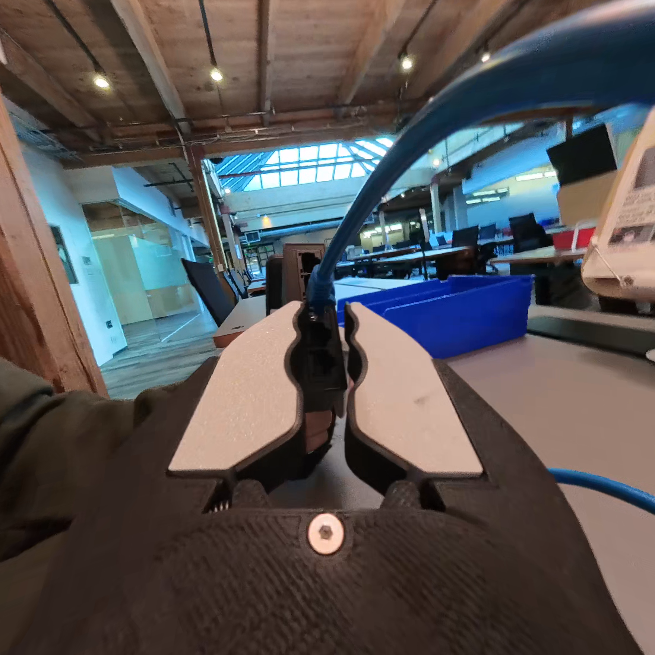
| the blue bin at pixel (452, 312) observed depth | 1.5 ft |
| pixel (338, 237) range from camera | 0.3 ft |
| depth at pixel (153, 365) | 12.4 ft |
| farther from viewpoint pixel (523, 363) vs pixel (63, 160) | pixel (63, 160) |
| pixel (337, 68) distance from lens | 13.5 ft |
| pixel (125, 202) z distance from camera | 15.7 ft |
| estimated depth of pixel (418, 340) | 1.5 ft |
| the blue bin at pixel (452, 312)–pixel (337, 68) distance | 16.8 ft |
